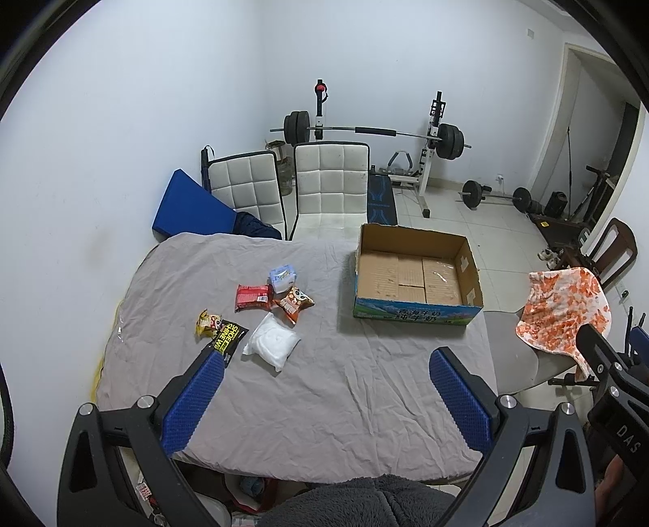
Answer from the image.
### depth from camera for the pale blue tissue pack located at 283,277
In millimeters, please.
686

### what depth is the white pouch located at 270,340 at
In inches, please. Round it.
23

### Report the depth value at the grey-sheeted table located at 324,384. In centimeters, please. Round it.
53

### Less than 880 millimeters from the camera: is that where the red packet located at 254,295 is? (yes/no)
Yes

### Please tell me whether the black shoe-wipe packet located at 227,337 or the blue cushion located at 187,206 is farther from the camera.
blue cushion

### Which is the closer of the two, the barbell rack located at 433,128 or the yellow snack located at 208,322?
yellow snack

